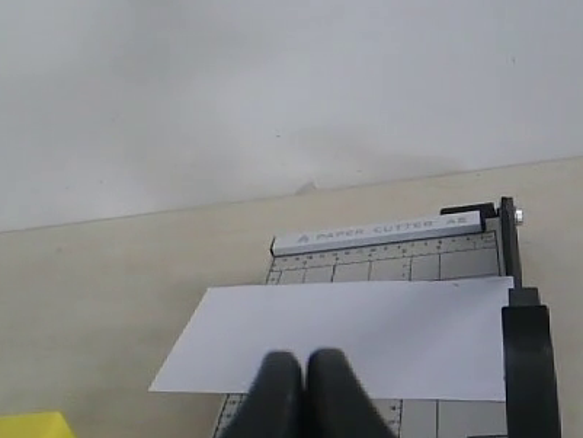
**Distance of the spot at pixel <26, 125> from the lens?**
75.1 centimetres

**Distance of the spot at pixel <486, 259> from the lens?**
49.0 centimetres

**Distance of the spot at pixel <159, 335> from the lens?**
59.2 centimetres

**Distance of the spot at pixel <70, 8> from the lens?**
65.9 centimetres

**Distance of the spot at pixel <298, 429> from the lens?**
9.2 centimetres

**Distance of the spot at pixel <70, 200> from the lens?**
79.8 centimetres

